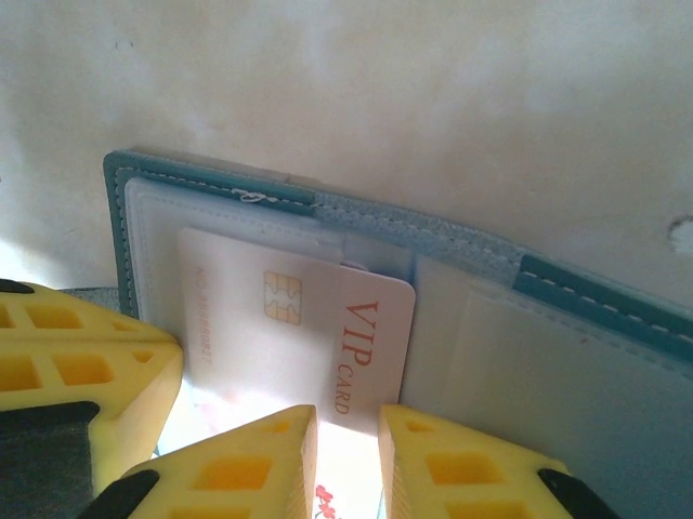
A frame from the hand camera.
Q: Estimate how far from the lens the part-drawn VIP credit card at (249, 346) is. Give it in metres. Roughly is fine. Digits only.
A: 0.10
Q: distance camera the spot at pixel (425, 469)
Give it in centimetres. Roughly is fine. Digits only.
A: 6
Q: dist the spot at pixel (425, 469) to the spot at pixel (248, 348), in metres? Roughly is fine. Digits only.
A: 0.05
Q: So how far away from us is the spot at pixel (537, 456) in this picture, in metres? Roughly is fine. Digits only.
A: 0.07
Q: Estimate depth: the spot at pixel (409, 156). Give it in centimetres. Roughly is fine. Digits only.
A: 8
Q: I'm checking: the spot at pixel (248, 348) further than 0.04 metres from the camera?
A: yes
